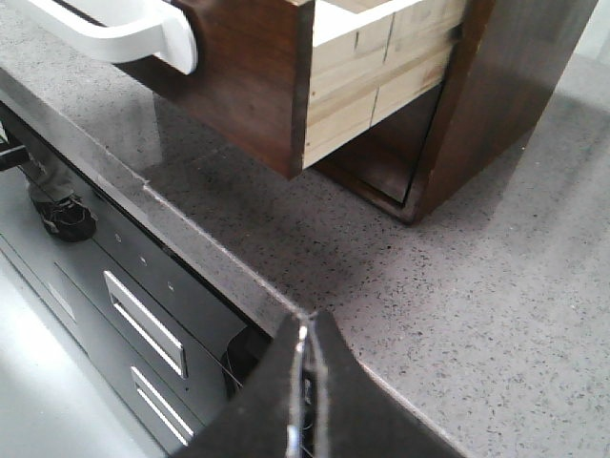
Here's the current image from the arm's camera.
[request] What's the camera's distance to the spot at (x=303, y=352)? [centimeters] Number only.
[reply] 9.2
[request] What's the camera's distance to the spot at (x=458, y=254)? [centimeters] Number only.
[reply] 34.4
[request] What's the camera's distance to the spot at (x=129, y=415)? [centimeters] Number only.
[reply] 109.5
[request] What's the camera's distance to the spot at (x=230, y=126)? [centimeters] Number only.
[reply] 22.3
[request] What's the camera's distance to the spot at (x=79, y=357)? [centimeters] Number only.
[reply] 119.1
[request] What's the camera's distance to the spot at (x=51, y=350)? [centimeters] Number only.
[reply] 119.8
